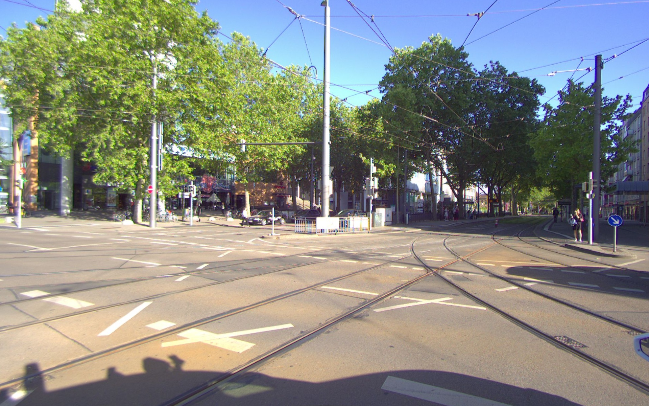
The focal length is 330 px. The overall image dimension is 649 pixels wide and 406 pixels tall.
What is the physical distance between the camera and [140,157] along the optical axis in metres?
26.7

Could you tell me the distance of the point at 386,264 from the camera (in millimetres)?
9690

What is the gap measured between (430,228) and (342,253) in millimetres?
16988

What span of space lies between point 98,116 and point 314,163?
29.4 m

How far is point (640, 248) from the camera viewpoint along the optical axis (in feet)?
50.4

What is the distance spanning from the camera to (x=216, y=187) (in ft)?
221

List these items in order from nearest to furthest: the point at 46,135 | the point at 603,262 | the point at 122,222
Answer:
the point at 603,262 → the point at 122,222 → the point at 46,135

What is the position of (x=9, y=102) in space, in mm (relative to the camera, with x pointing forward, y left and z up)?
(24272, 23155, 7205)

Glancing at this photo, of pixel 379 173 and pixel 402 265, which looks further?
pixel 379 173

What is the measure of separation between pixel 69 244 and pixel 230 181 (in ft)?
190

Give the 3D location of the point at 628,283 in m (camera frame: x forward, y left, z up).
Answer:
(7.32, -6.62, -1.64)

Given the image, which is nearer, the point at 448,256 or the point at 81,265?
the point at 81,265

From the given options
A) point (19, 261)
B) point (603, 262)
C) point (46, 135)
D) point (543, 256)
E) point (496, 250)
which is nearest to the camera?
point (19, 261)

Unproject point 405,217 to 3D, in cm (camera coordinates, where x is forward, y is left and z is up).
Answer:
(3160, -748, -113)

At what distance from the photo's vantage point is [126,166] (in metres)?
27.2

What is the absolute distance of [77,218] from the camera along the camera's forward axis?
122ft

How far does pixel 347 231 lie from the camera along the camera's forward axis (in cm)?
1959

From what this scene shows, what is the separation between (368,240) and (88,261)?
11491 mm

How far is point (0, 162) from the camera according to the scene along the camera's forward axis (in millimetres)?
26343

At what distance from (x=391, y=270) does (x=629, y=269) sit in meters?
6.71

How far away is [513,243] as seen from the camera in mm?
16010

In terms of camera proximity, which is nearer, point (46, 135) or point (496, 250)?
point (496, 250)

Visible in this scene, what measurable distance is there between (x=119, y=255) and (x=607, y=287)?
13225 millimetres
